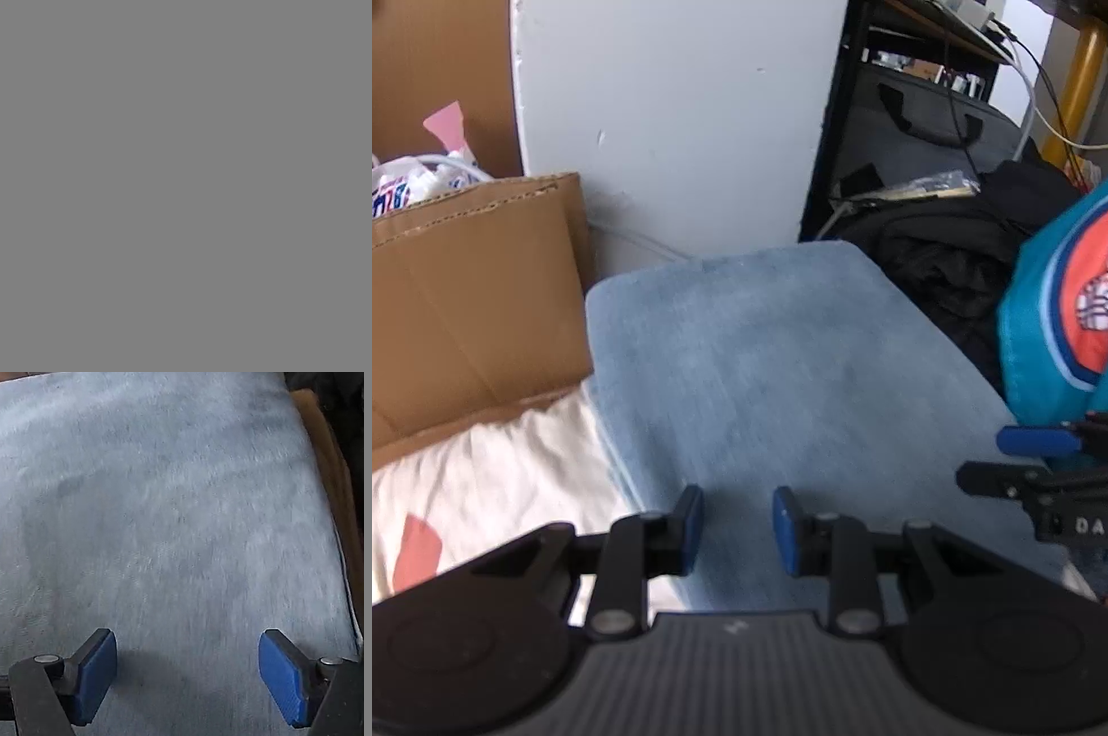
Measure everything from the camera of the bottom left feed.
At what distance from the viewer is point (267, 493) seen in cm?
19.2

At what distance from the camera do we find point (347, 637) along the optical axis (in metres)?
0.151

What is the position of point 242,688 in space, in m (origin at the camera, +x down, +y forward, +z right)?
(0.045, 0.142, 0.020)

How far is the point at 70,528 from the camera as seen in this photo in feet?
0.602

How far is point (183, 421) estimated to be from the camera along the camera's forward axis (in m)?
0.219

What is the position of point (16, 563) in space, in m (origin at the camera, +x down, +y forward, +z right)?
(0.004, 0.172, -0.067)

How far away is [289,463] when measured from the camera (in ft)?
0.662

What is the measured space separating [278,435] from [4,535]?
0.139m

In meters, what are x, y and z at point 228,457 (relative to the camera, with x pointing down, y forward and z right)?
(-0.045, 0.205, 0.022)

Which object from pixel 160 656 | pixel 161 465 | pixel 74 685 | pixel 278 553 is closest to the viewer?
pixel 74 685

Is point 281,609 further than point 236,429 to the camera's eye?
No

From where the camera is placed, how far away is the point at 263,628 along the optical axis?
0.155 m

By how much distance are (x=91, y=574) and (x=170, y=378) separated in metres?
0.130

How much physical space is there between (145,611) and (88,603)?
0.071 ft

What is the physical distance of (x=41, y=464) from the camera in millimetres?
204

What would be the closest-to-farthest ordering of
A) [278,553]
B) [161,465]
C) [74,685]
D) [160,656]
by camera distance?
[74,685], [160,656], [278,553], [161,465]

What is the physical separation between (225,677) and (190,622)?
0.081 ft

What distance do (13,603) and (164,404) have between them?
0.425 feet

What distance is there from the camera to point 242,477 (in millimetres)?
198

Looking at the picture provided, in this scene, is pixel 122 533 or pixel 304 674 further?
pixel 122 533

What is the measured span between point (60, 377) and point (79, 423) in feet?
0.189

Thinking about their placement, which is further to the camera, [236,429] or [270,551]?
[236,429]

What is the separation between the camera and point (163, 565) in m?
0.174
